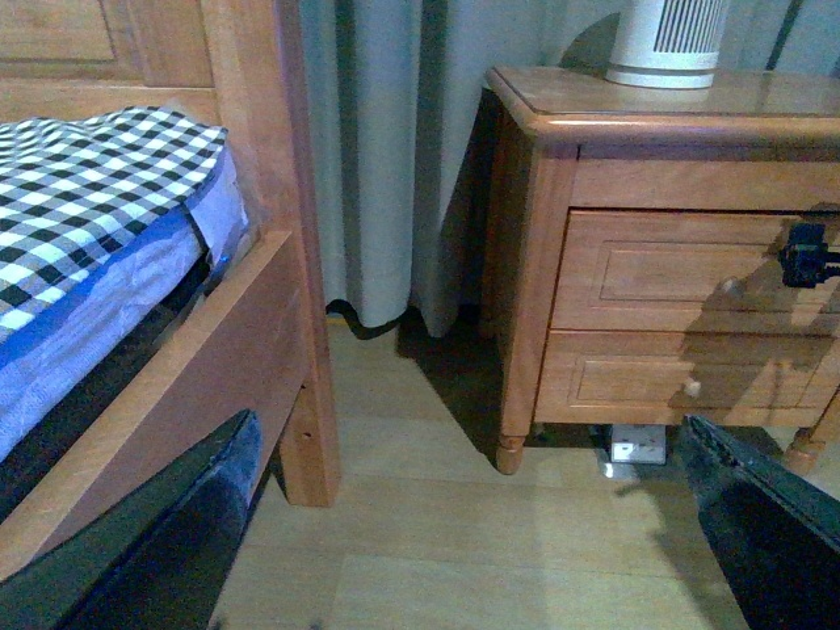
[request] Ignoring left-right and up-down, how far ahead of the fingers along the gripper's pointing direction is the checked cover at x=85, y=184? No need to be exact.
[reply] Something like 22 centimetres.
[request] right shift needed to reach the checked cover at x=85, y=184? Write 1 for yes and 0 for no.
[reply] 0
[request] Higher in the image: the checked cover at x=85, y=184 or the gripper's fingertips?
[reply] In the image, the checked cover at x=85, y=184 appears higher than the gripper's fingertips.
